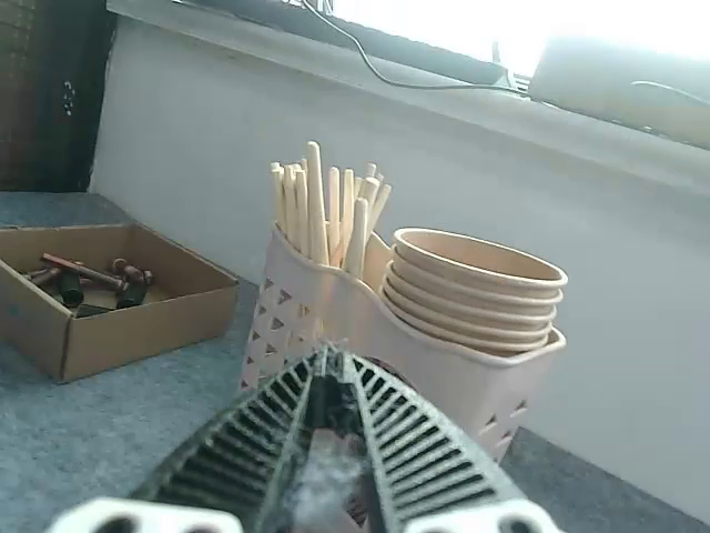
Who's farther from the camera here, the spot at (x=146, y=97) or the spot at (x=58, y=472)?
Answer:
spot at (x=146, y=97)
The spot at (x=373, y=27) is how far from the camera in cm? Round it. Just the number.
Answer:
44
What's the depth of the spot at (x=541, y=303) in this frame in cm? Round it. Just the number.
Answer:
19
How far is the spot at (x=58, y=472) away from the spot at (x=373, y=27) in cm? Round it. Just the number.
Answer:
40
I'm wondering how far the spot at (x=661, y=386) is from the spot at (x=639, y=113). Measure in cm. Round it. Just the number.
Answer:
22
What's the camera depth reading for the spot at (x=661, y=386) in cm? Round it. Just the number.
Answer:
41
